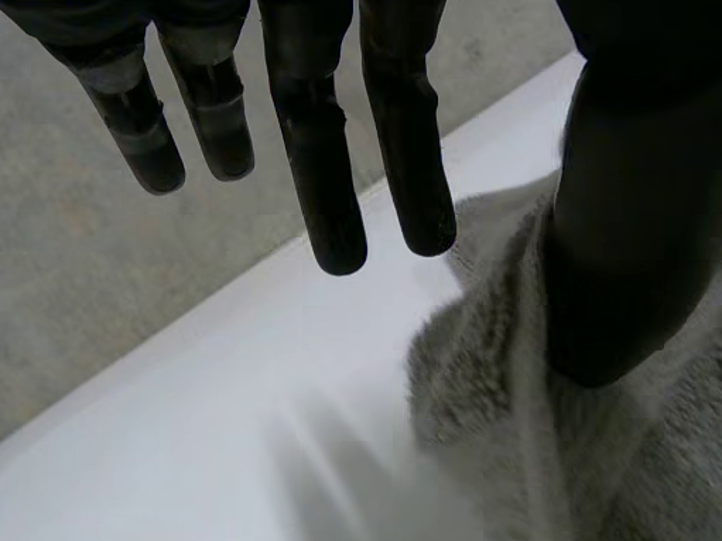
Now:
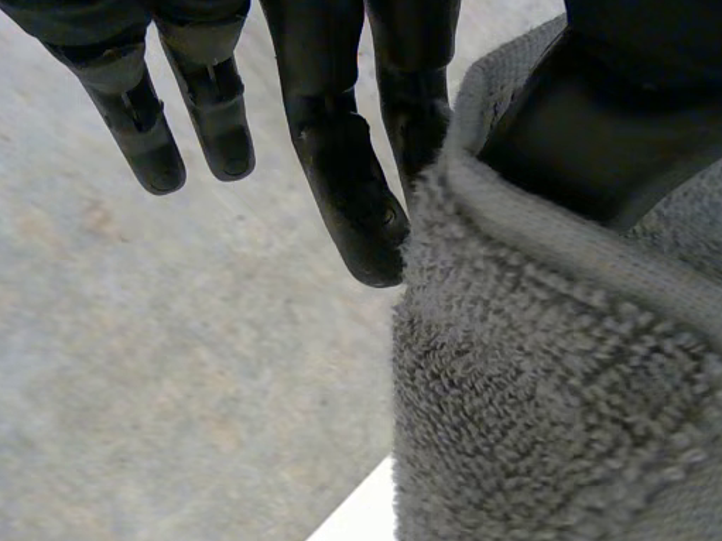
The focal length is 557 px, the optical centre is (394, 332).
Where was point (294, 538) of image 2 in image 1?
[139, 333]
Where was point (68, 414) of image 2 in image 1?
out of view
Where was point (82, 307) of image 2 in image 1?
out of view
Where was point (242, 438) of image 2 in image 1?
[93, 228]
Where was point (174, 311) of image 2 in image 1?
[23, 76]
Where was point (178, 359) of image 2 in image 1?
[26, 131]
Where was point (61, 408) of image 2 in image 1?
out of view
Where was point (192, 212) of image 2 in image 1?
out of view
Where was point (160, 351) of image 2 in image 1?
[5, 117]
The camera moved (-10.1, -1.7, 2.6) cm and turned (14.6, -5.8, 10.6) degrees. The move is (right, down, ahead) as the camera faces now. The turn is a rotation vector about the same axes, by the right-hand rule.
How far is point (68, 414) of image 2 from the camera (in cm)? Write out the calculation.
Same point in image 1: out of view, so can't triangulate
Estimated depth ≈ 55.7 cm
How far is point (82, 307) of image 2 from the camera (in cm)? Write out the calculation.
Same point in image 1: out of view, so can't triangulate
Estimated depth ≈ 56.5 cm
